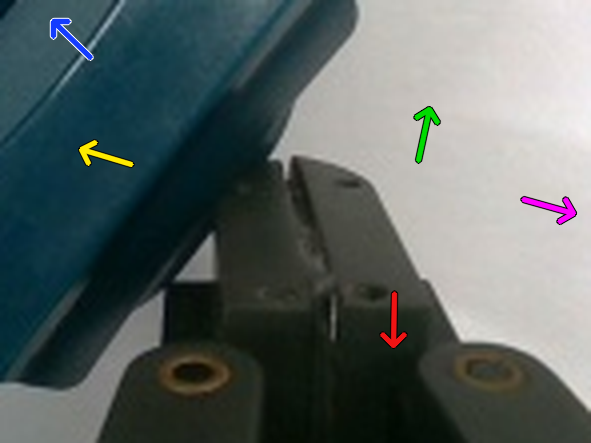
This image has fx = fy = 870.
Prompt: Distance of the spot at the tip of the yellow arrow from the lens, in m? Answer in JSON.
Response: {"value_m": 0.09}

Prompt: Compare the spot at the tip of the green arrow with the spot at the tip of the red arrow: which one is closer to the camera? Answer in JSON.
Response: {"value": "spot at the tip of the red arrow"}

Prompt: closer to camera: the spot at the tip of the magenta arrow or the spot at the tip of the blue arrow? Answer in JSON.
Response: {"value": "spot at the tip of the blue arrow"}

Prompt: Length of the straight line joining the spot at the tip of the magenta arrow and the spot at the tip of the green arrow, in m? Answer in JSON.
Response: {"value_m": 0.03}

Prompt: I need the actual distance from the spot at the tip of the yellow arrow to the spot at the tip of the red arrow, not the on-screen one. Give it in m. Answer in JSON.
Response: {"value_m": 0.04}

